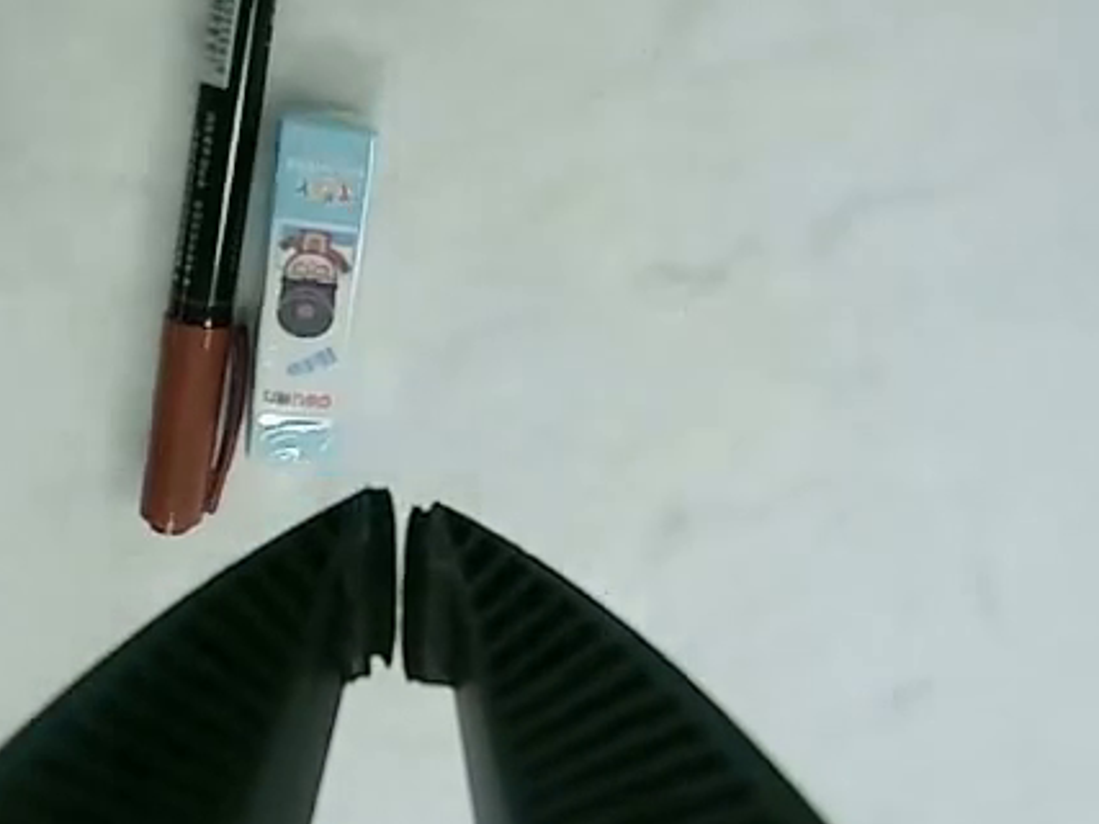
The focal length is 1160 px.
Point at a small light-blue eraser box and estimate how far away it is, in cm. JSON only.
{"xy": [328, 155], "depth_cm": 20.1}
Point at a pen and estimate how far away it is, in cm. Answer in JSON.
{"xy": [196, 395], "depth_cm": 20.8}
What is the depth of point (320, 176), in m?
0.202
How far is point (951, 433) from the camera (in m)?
0.236
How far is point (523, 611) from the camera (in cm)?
11.5
